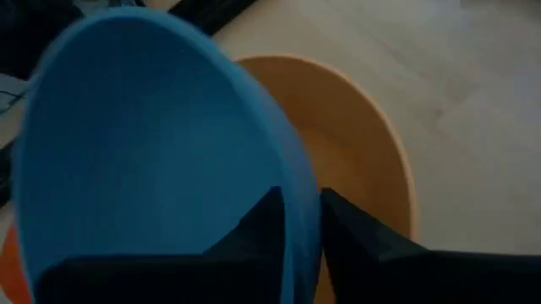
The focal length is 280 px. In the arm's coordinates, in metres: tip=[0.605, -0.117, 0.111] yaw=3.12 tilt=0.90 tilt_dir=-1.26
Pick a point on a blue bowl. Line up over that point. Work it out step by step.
Blue bowl: pixel (161, 143)
Spot straight below the gripper: (343, 242)
Offset right in the image: about -0.074 m
Offset up in the image: about 0.038 m
Image right, in the arm's axes = (cos(yaw), sin(yaw)) = (cos(3.12), sin(3.12)) = (-1.000, 0.022)
Image up, in the arm's axes = (-sin(yaw), cos(yaw)) = (-0.022, -1.000)
Move = offset right * image right + offset up * image up = -0.074 * (-1.000, 0.022) + 0.038 * (-0.022, -1.000) = (0.073, -0.040) m
New position = tip + move = (0.605, -0.117) + (0.073, -0.040) = (0.678, -0.157) m
Distance to move = sqrt(0.073^2 + (-0.040)^2) = 0.083 m
Lined up already (within 0.02 m)? 0.083 >= 0.02, so no
